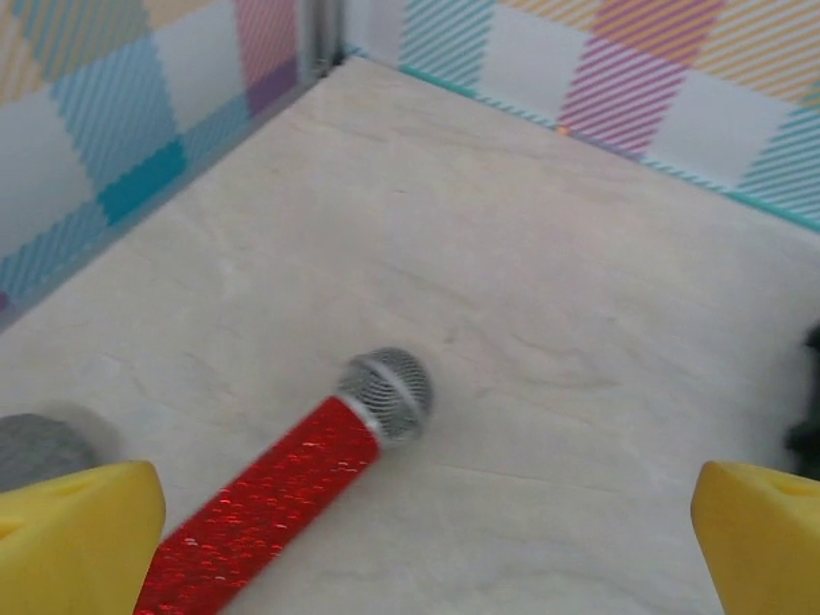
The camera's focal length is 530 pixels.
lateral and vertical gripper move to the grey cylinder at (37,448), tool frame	Left by 17 centimetres and down by 9 centimetres.
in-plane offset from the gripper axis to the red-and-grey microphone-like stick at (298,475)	Left by 6 centimetres and down by 10 centimetres.
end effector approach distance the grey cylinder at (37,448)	11 centimetres.
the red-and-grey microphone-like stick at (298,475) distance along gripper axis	11 centimetres.
